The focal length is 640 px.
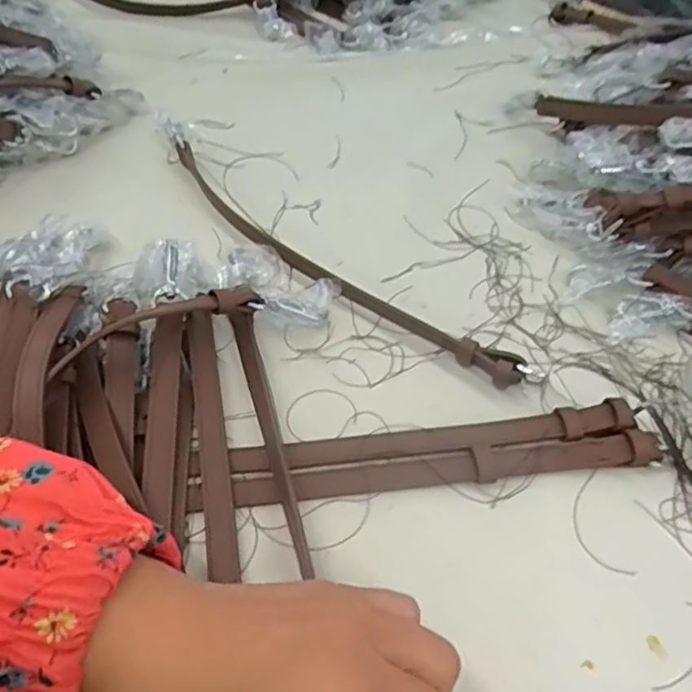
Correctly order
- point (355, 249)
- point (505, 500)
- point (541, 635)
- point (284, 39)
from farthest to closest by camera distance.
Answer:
point (284, 39) > point (355, 249) > point (505, 500) > point (541, 635)

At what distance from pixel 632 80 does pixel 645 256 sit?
6.30 inches

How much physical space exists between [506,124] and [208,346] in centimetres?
33.8

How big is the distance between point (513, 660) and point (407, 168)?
0.36m

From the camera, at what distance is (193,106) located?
57.7 cm

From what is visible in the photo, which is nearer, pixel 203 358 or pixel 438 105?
pixel 203 358

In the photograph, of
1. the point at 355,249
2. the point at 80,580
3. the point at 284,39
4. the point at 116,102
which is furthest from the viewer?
the point at 284,39

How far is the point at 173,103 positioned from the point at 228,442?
0.37 meters

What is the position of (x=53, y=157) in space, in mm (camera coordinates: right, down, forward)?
(-233, -150, 510)

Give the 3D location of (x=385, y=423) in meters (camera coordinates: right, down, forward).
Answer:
(0.022, 0.044, 0.362)

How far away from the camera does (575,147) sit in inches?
18.82

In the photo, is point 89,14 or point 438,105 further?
point 89,14

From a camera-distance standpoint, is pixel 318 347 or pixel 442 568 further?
pixel 318 347

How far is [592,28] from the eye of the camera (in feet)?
2.10

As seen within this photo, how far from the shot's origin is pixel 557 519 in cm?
32.7

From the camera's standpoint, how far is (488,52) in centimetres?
61.1

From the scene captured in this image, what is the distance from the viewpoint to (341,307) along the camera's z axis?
415 mm

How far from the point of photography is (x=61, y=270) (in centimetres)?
37.9

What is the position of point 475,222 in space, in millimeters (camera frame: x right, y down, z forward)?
(96, -91, 474)

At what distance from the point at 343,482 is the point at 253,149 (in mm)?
321

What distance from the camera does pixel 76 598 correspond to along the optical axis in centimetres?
21.9

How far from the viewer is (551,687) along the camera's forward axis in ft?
0.91

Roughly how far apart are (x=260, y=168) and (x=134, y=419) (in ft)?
0.83
